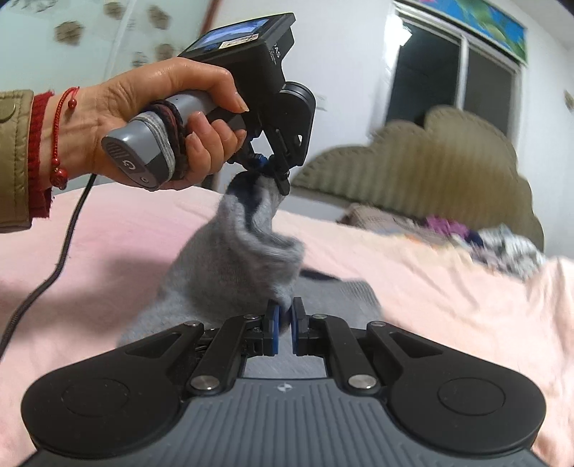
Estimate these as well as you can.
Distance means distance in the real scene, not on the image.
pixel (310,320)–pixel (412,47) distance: 1901 mm
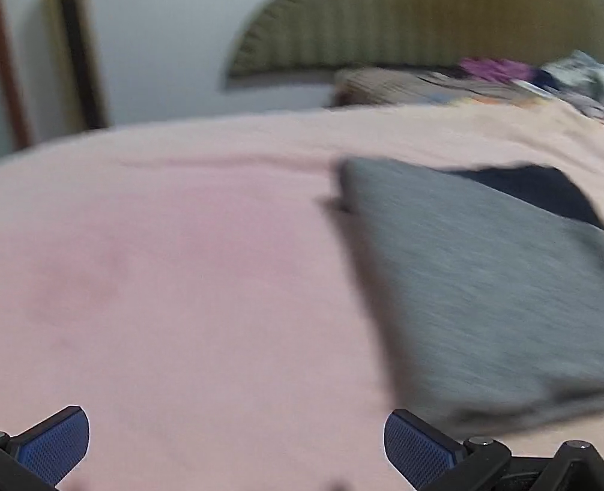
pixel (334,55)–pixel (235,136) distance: 1015 mm
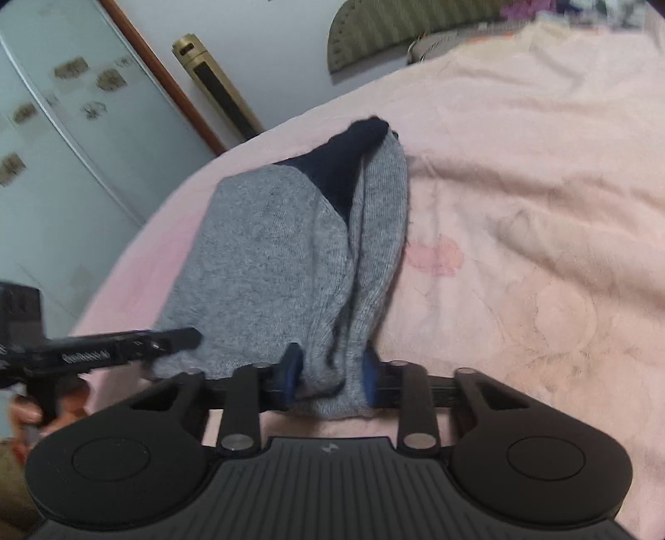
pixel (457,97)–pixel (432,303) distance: 300 mm
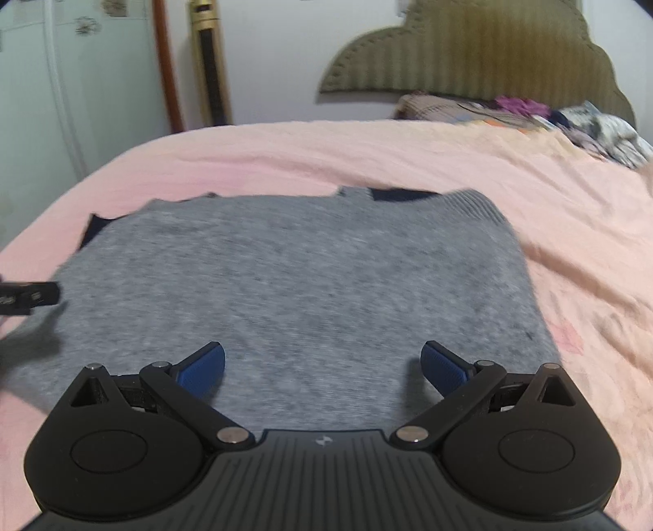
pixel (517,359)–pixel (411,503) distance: 130 mm
